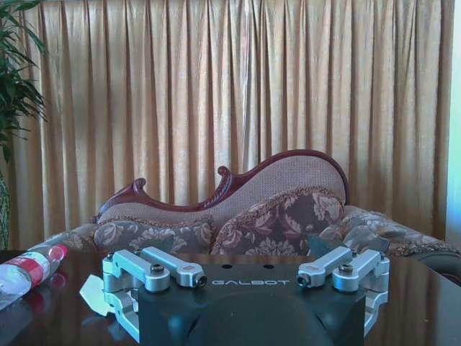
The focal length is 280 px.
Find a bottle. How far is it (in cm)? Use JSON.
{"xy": [26, 270], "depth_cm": 47.4}
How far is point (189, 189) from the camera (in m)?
2.417
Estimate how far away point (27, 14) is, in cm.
233.3
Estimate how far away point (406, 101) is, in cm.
233.6
